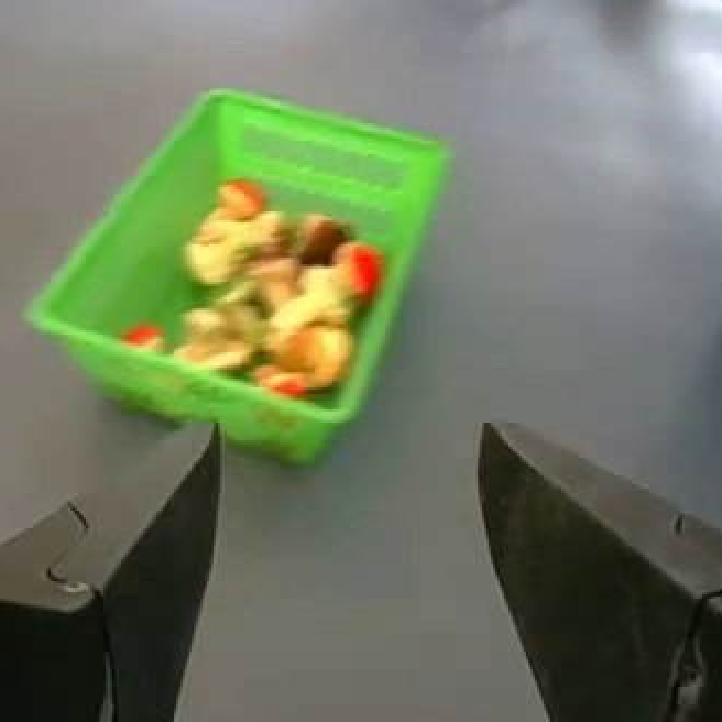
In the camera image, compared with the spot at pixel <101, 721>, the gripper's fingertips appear higher.
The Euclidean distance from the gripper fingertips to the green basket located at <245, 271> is 20 centimeters.
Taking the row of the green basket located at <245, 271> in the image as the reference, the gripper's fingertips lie below it.
